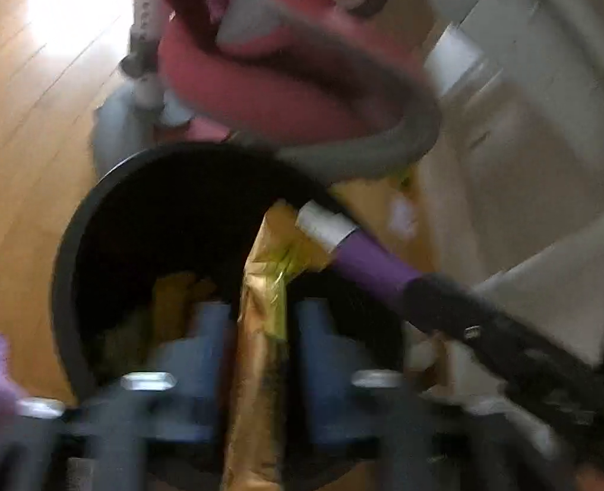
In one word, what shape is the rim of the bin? Round
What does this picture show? A gripper holds a shiny gold wrapper over a black bin on a wooden floor, with a pink and grey object beside it.
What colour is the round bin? Black
The gold wrapper near (259, 390): more than 4 centimetres from the lens or not? yes
